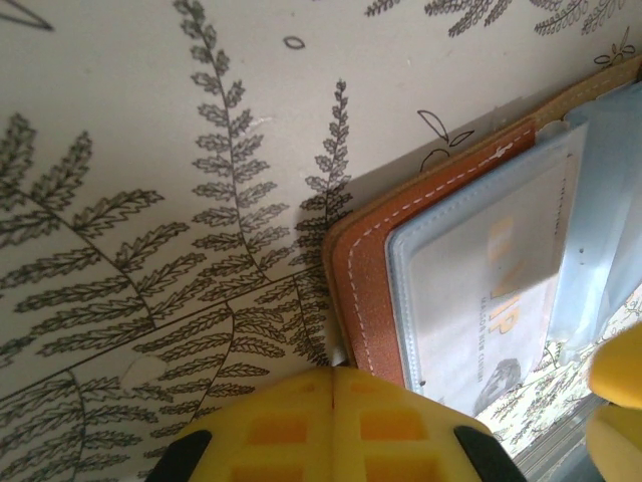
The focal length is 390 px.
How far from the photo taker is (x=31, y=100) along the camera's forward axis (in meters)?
0.043

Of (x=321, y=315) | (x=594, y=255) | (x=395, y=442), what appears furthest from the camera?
(x=594, y=255)

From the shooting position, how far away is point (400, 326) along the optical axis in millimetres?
87

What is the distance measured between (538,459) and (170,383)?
0.975 ft

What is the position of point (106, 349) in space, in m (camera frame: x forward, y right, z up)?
(0.060, -0.034, -0.017)

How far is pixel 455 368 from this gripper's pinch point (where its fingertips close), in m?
0.038

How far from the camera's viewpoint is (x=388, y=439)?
0.235ft

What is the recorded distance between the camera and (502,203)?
0.087m

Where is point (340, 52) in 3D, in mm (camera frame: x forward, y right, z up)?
(60, 2, 29)

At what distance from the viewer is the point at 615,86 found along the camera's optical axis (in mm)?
102

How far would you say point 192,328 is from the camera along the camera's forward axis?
0.220 ft

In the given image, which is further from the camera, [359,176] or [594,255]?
[594,255]

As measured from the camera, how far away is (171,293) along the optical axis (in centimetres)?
6.2

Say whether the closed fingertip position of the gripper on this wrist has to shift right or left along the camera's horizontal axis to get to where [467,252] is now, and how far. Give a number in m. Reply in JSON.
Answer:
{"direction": "right", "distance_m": 0.030}

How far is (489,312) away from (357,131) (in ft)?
0.215

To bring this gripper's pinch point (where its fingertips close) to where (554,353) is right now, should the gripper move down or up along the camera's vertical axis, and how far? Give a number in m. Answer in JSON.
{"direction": "down", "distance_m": 0.019}

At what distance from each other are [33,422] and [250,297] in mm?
37

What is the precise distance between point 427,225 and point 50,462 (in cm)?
7.7

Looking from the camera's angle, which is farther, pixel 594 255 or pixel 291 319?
pixel 594 255

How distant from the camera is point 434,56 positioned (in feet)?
0.230

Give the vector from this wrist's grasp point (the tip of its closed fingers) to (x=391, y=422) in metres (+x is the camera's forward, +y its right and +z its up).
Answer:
(-0.022, 0.011, 0.001)

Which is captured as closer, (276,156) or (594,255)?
(276,156)

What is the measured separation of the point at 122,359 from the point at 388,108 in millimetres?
62

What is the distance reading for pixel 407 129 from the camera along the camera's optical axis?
0.243 feet

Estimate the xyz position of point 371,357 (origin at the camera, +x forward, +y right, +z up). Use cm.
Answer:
(8.8, 1.1, -2.6)

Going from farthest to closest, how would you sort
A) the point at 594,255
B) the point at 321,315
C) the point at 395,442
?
the point at 594,255 > the point at 321,315 > the point at 395,442
